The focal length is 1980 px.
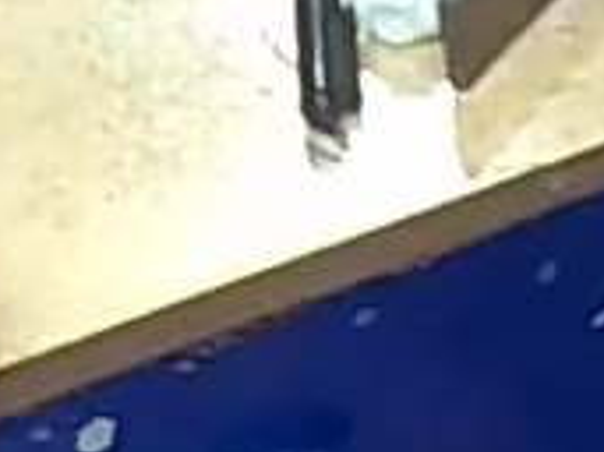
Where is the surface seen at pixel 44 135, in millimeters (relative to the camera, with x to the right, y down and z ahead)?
(-59, -21, 450)

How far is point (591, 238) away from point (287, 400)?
7.2 cm

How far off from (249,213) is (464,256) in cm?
5.0

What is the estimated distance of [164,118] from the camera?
1.475 ft

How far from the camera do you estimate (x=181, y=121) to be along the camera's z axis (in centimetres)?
44.8

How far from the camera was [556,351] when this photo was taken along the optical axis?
43.8 centimetres

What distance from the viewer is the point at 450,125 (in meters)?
0.438

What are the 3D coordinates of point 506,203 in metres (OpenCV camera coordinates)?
(0.042, -0.005, 0.403)

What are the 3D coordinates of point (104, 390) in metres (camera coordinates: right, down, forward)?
(-0.039, 0.032, 0.390)

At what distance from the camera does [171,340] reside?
389 millimetres

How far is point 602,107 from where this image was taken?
17.07 inches

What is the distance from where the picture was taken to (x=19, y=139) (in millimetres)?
451

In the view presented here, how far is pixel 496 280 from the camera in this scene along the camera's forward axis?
41.4 centimetres

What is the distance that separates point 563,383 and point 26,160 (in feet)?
0.432

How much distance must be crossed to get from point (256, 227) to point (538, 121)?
6.7 centimetres

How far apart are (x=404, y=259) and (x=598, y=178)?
0.144 feet

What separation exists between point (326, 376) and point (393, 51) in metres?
0.083
